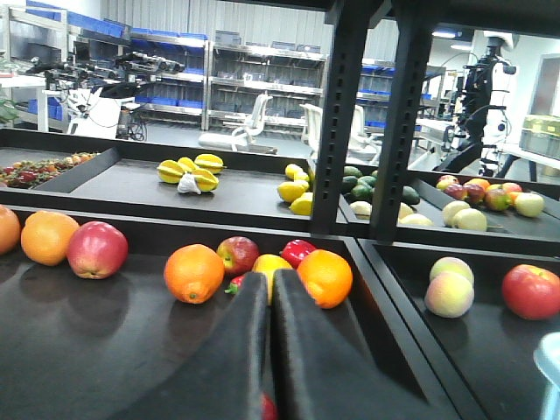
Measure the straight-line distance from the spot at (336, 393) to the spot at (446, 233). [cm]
97.4 centimetres

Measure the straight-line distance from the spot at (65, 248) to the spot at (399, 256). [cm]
61.5 centimetres

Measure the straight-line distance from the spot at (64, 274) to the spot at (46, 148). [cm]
102.2 centimetres

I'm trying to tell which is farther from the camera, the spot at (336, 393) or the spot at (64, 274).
the spot at (64, 274)

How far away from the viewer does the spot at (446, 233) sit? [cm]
95.9 centimetres

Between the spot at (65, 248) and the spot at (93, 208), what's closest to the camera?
the spot at (65, 248)

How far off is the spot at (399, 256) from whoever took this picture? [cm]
85.8 centimetres

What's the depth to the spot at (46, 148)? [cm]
159.9 centimetres

